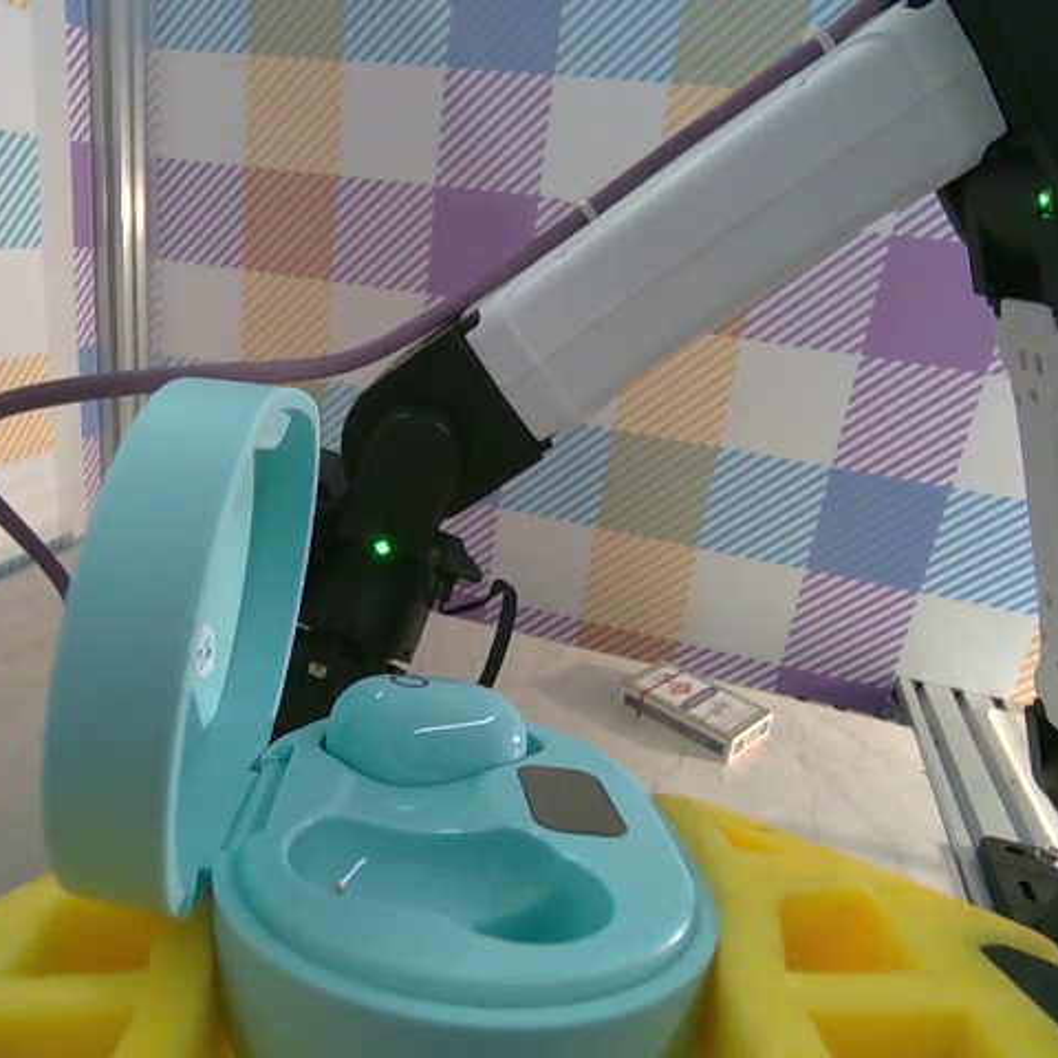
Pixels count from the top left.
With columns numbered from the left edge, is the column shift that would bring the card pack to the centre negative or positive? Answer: Negative
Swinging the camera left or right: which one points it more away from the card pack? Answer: Left
